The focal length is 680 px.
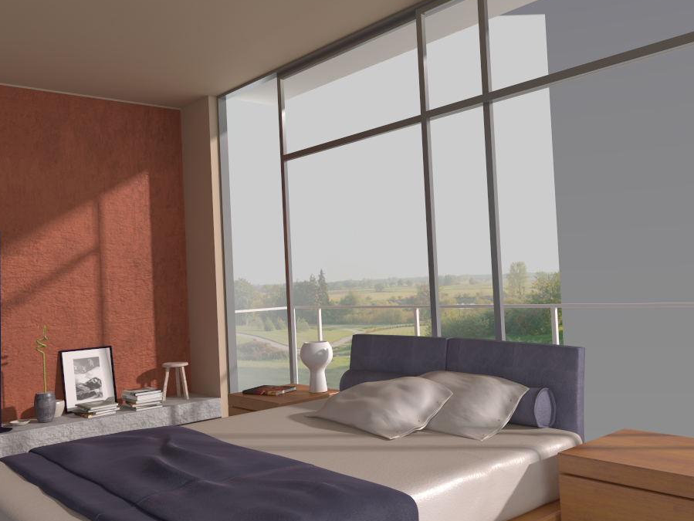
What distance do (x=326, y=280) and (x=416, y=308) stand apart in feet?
58.4

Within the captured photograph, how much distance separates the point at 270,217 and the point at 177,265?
1670cm

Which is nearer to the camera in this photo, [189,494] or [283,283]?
[189,494]

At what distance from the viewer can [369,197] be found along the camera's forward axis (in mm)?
23577

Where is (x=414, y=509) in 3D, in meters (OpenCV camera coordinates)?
(0.23, 0.85, 2.33)

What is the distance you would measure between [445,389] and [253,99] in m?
4.30

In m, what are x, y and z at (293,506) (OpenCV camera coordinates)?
(-0.17, 0.78, 2.18)

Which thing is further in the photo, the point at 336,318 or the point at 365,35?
the point at 336,318

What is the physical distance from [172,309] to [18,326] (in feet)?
4.64

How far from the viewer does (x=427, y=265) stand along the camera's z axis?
23.5 metres

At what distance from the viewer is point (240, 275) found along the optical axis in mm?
23449

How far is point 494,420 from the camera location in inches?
126

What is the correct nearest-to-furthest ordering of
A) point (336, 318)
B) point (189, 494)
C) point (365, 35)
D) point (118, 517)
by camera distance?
point (118, 517) < point (189, 494) < point (365, 35) < point (336, 318)

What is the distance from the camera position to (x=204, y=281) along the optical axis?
22.0ft

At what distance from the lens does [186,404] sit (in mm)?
6273

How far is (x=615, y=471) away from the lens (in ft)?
8.52

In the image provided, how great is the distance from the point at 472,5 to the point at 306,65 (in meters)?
1.53

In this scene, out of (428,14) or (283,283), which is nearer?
(428,14)

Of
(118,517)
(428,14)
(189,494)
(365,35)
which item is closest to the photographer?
(118,517)

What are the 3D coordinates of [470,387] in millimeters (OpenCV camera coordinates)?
(615, 630, 3390)

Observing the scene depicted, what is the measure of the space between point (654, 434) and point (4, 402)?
5.13 m

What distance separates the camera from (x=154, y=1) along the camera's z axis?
4408 mm

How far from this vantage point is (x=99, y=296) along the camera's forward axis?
641cm
